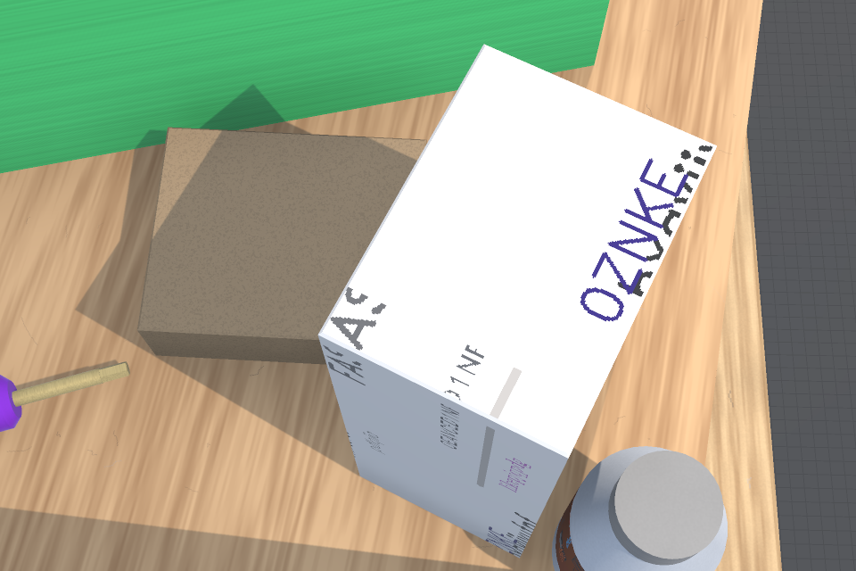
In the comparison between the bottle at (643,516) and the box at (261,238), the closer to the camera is the bottle.
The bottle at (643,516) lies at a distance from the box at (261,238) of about 17.8cm.
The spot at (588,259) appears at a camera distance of 28.3cm.
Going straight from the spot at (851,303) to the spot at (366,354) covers 115.4cm.
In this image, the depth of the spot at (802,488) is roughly 125.1cm.
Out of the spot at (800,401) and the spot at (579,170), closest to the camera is the spot at (579,170).
